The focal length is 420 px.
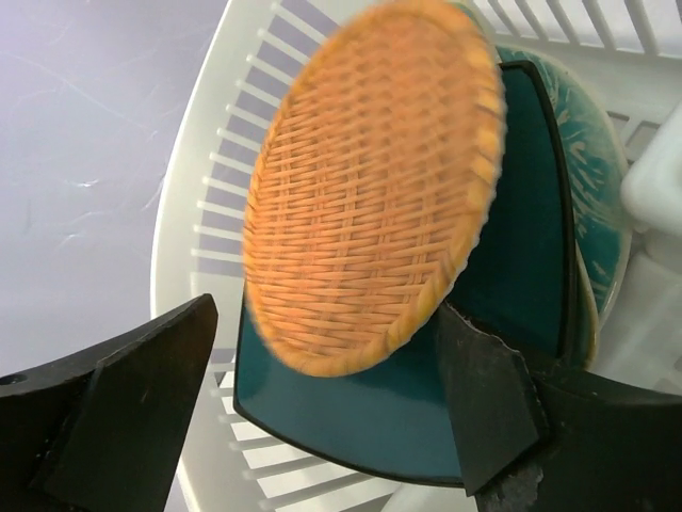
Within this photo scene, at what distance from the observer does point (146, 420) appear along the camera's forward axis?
0.10 m

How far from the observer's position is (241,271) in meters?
0.37

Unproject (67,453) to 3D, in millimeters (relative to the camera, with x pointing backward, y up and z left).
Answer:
(-71, -33, 47)

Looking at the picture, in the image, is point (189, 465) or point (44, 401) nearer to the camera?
point (44, 401)

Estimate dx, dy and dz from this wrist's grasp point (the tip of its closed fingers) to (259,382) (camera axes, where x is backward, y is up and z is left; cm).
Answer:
(-8.6, -5.1, 4.0)

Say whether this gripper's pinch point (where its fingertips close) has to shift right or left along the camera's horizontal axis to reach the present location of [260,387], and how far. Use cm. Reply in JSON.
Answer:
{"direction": "left", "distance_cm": 3.9}

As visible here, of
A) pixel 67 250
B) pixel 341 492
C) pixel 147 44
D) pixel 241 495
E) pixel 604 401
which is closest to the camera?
pixel 604 401

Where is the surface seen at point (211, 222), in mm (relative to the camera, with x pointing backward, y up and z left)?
(-365, 35, 114)

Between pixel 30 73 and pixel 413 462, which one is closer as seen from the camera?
pixel 413 462

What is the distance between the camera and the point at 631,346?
0.19 meters

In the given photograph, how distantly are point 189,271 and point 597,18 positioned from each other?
1.016ft

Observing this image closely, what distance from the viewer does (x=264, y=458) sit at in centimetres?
24.1

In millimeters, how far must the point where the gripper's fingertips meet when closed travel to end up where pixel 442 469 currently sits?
77

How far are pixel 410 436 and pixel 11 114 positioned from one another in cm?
40.4

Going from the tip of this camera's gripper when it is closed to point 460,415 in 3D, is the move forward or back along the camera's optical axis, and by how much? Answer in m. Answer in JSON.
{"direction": "back", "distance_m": 0.030}

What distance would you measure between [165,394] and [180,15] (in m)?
0.38

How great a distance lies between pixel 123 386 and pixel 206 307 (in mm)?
56

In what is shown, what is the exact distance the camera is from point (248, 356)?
0.802 ft

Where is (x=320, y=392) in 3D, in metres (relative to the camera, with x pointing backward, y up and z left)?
(-0.205, -0.064, 0.010)

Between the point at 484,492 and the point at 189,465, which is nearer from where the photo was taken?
the point at 484,492

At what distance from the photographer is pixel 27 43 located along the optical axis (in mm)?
331

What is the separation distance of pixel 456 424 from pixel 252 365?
147 mm

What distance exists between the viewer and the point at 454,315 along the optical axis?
0.421 ft

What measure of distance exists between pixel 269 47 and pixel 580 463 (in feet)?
1.19

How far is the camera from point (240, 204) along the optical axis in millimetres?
383

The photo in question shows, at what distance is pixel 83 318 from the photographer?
0.46 metres

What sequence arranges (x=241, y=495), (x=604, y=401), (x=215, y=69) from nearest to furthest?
(x=604, y=401), (x=241, y=495), (x=215, y=69)
